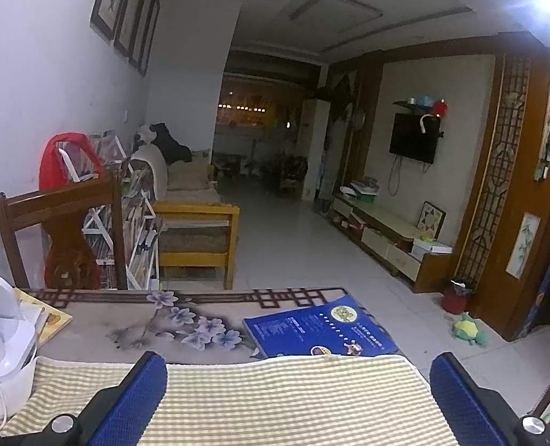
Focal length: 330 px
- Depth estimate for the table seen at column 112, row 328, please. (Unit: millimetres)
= 535
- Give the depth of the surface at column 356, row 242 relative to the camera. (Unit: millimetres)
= 3487
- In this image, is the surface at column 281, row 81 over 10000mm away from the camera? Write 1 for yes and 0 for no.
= 0
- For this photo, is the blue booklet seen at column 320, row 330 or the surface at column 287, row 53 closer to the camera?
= blue booklet seen at column 320, row 330
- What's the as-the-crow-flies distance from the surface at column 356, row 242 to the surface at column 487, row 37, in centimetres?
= 256.5
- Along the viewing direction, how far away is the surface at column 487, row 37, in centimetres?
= 212.7
